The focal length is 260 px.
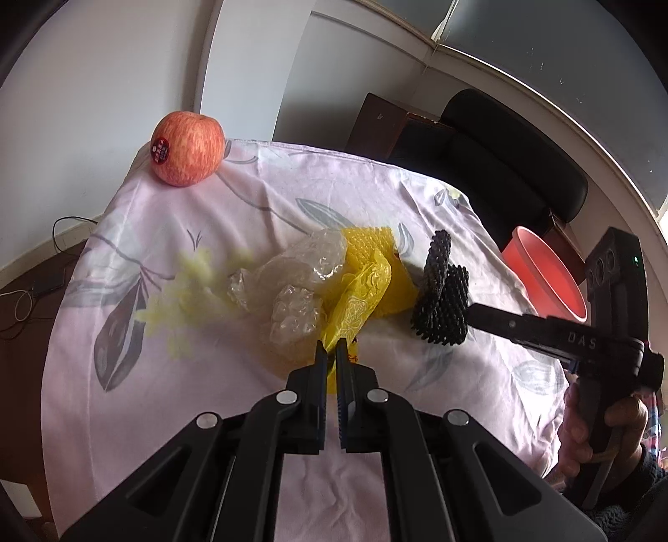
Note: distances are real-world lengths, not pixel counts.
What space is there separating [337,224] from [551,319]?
205mm

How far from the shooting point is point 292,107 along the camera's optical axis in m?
0.941

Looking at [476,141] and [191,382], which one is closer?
[191,382]

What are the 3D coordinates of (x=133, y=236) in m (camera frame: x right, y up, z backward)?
(-0.161, 0.038, -0.161)

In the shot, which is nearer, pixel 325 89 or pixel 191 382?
pixel 191 382

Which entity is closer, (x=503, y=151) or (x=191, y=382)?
(x=191, y=382)

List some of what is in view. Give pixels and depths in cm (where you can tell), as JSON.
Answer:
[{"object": "red bin", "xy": [547, 275]}, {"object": "yellow wrapper", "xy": [361, 298], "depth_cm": 13.9}, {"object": "table", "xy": [259, 200], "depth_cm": 23.5}]

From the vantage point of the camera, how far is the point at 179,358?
0.417 feet

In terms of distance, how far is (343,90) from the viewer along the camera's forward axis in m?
1.002

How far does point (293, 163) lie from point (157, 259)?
0.208 metres

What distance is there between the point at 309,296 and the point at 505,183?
1.138m

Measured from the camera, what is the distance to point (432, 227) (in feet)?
1.043

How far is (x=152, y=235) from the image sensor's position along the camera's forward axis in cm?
17.0

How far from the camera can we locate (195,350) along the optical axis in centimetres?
13.4

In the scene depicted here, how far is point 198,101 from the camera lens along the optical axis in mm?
528

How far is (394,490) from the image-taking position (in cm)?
4.2

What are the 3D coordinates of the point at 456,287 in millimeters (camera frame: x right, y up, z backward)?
(109, -4, -207)

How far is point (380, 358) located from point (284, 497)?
113 mm
